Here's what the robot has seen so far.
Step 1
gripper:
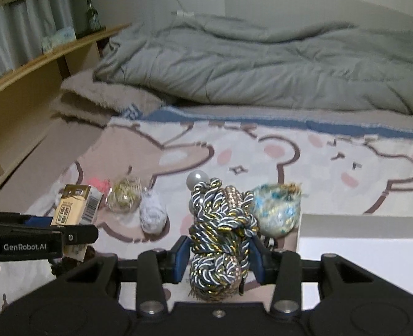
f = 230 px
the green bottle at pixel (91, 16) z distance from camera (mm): 1024
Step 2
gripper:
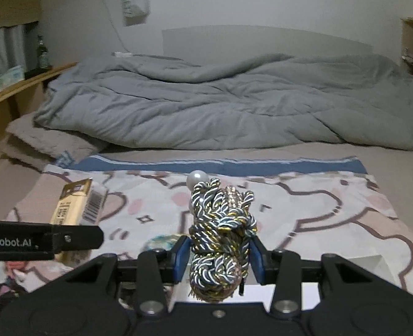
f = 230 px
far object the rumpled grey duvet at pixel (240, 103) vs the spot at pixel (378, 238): rumpled grey duvet at pixel (240, 103)
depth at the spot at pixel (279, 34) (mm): 997
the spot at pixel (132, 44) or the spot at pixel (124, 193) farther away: spot at pixel (132, 44)
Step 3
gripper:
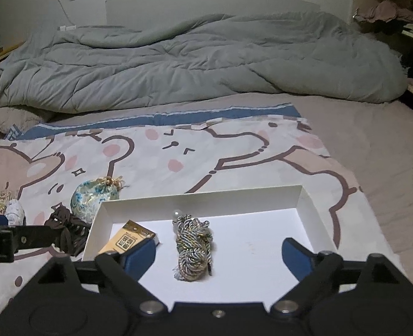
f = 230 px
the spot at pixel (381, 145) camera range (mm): 514
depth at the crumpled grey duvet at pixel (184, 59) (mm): 766
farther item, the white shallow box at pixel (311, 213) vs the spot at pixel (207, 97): spot at pixel (207, 97)
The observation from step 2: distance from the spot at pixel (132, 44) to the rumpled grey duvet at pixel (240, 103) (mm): 781
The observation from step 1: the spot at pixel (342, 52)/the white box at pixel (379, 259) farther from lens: spot at pixel (342, 52)
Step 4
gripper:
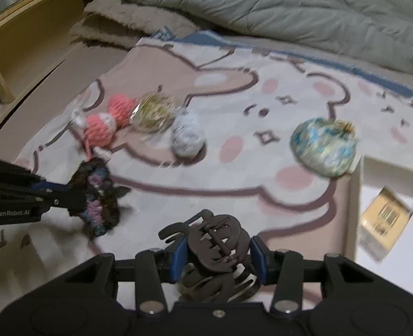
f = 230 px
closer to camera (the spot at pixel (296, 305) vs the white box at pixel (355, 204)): spot at pixel (296, 305)
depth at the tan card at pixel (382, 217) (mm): 196
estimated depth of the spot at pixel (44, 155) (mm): 350
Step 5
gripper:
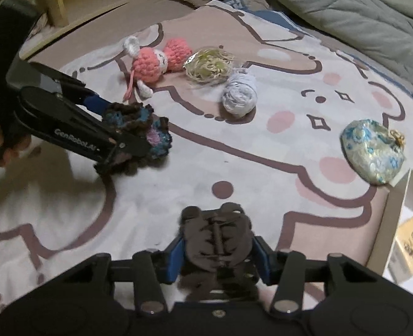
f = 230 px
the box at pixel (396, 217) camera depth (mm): 158
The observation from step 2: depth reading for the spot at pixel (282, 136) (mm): 713
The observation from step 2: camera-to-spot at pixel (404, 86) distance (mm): 725
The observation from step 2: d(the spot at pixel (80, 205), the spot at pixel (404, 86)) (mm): 1237
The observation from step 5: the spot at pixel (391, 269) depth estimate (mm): 160
